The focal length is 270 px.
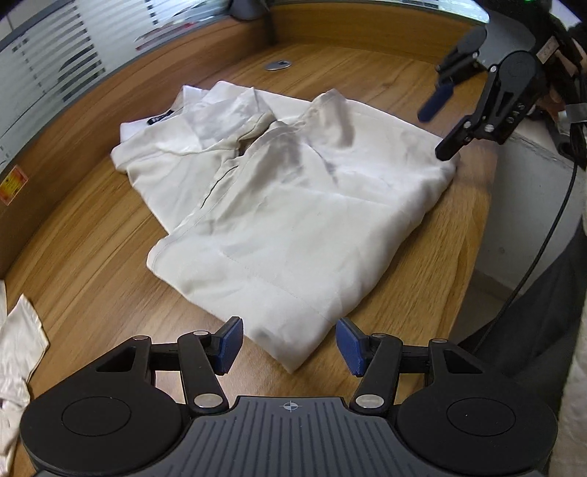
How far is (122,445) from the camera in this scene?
0.038 metres

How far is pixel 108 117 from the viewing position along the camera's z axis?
0.414m

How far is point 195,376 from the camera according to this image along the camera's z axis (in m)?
0.068

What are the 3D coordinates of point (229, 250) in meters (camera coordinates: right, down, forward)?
(-0.048, 0.001, 0.209)

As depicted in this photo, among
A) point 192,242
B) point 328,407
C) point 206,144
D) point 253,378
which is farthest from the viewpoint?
point 206,144

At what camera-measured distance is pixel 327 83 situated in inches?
14.88

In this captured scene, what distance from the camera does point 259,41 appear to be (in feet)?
1.959

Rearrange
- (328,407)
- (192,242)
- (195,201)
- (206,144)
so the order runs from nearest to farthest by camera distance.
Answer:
(328,407) → (192,242) → (195,201) → (206,144)

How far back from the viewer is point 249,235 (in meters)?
0.216

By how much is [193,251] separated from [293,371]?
120mm

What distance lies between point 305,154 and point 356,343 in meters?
0.213

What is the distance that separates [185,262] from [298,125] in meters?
0.204

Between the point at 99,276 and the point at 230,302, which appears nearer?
the point at 230,302

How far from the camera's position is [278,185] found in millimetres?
247

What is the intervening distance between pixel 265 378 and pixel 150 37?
657mm

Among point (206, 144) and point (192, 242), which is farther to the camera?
point (206, 144)

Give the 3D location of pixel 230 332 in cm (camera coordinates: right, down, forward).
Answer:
(-2.5, 3.5, 10.9)

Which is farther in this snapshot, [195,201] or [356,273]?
[195,201]

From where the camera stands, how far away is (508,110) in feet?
0.538

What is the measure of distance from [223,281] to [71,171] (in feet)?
1.514

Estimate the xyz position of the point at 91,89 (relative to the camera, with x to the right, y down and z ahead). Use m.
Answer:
(-0.388, -0.310, 0.355)

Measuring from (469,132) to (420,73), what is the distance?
28.1cm

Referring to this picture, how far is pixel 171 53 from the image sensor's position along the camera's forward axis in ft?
1.497
